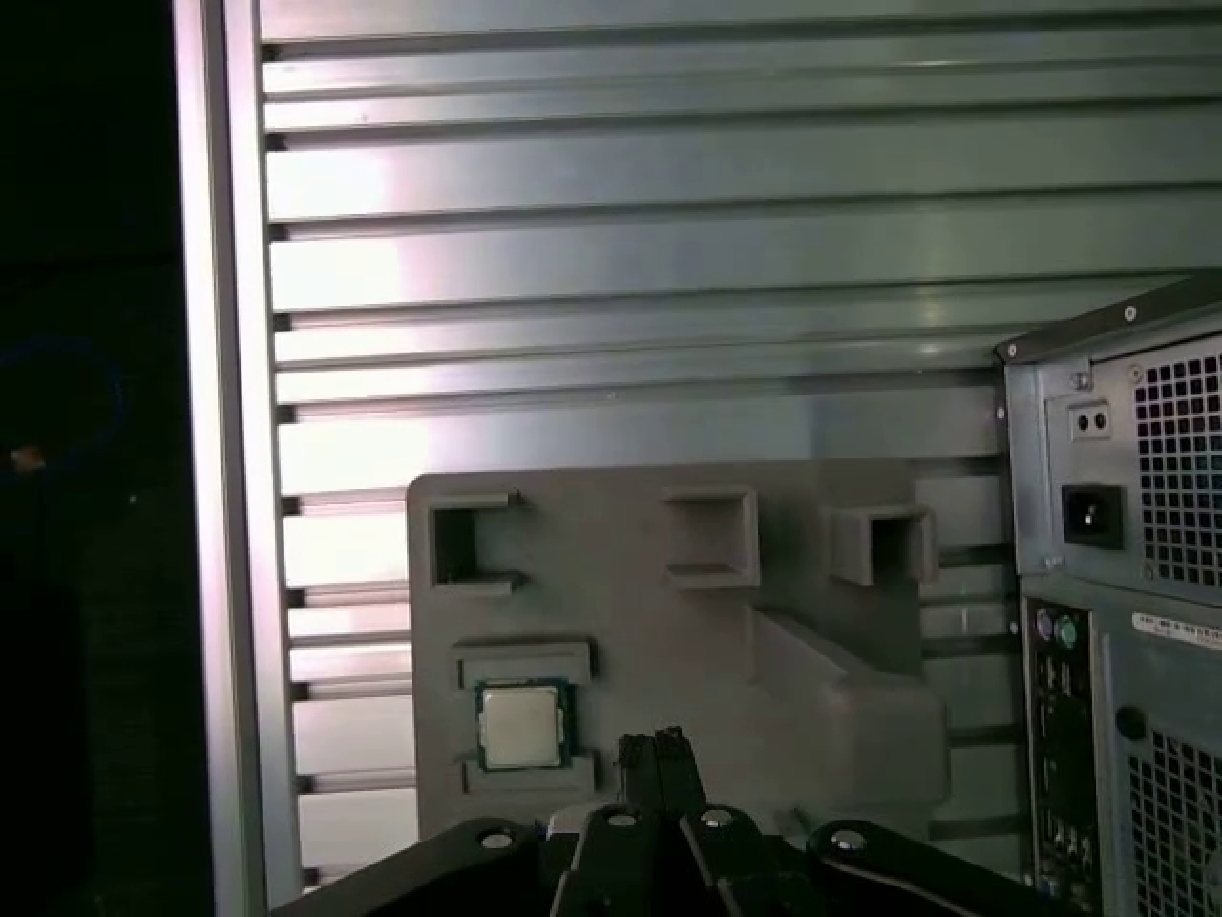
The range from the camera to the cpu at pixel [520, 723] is 30.5 centimeters.
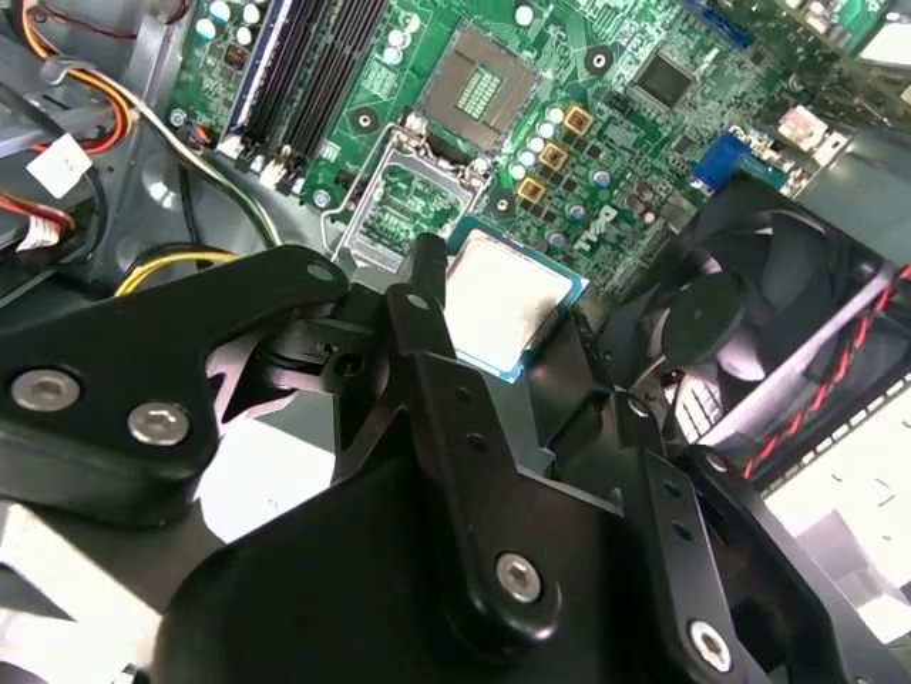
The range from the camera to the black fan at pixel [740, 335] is 17.8 centimeters.
